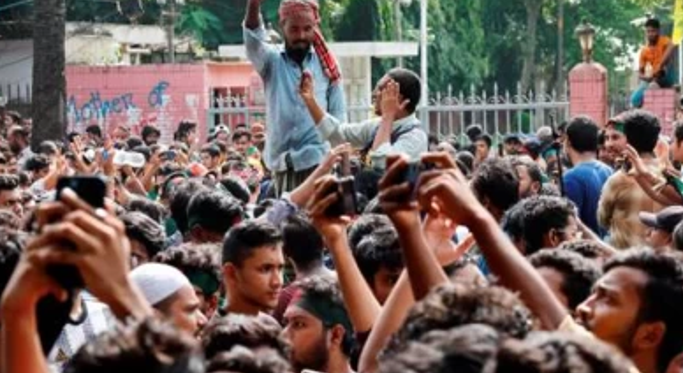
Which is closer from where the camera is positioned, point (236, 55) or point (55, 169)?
point (55, 169)

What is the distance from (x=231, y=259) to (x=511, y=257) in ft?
7.55

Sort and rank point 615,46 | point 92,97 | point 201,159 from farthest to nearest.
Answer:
point 615,46, point 92,97, point 201,159

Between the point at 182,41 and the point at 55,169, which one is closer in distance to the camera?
the point at 55,169

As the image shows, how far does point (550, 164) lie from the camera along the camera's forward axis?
55.0ft

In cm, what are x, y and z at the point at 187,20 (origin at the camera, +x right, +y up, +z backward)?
(-295, 319, -3899)

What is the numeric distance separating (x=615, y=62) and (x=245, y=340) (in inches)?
1809

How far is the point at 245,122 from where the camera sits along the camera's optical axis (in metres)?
28.1

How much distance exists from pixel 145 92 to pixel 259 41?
20060mm

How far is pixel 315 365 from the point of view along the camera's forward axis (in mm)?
6612

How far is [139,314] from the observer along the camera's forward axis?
4.35 metres

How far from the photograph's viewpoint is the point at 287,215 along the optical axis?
843 cm

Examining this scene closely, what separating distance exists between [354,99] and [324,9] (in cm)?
717

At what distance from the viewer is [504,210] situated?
28.9 feet

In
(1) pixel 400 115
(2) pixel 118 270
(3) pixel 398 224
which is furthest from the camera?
(1) pixel 400 115

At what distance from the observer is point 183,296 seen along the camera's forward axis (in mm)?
6165

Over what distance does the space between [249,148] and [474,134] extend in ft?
8.54

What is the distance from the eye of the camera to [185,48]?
128 feet

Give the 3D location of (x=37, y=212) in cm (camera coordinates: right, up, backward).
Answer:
(-63, -5, -422)

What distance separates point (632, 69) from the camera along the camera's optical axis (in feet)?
166

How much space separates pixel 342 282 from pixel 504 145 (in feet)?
39.8

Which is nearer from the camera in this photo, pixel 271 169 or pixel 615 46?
pixel 271 169

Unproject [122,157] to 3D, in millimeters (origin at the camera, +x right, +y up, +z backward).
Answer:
(-1432, 190, -13296)
